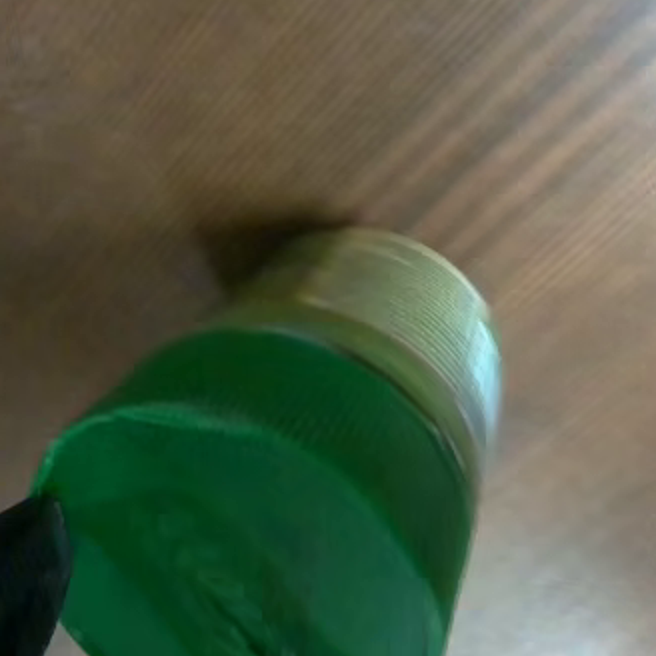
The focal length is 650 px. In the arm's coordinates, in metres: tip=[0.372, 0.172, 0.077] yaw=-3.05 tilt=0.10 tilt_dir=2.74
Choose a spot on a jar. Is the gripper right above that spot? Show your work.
Jar: at (275, 463)
Where the gripper would land: (382, 533)
Offset right in the image ≈ -0.015 m
Offset up in the image ≈ 0.013 m
Image right, in the arm's axes = (cos(yaw), sin(yaw)) = (cos(-3.05), sin(-3.05)) = (-0.996, -0.091)
Image up, in the arm's axes = (-sin(yaw), cos(yaw)) = (0.091, -0.996)
Move = offset right × image right + offset up × image up = -0.015 × (-0.996, -0.091) + 0.013 × (0.091, -0.996) = (0.016, -0.012) m
New position = tip + move = (0.372, 0.172) + (0.016, -0.012) = (0.388, 0.160) m
Length of the move = √(0.016² + (-0.012)²) = 0.02000 m
Lined up (within 0.02 m)? 0.02000 ≥ 0.02, so no
